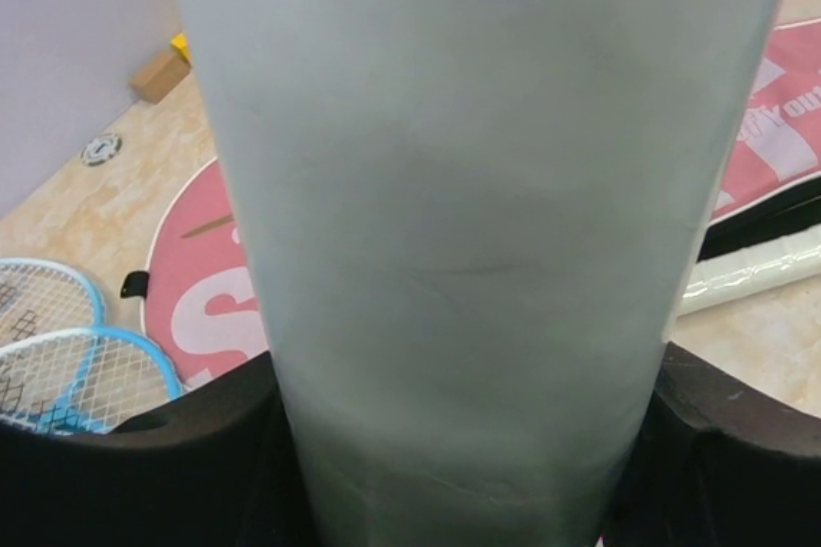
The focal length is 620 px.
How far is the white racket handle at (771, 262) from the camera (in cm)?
35.8
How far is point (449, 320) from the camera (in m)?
0.067
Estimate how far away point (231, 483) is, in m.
0.075
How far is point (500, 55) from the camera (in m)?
0.051
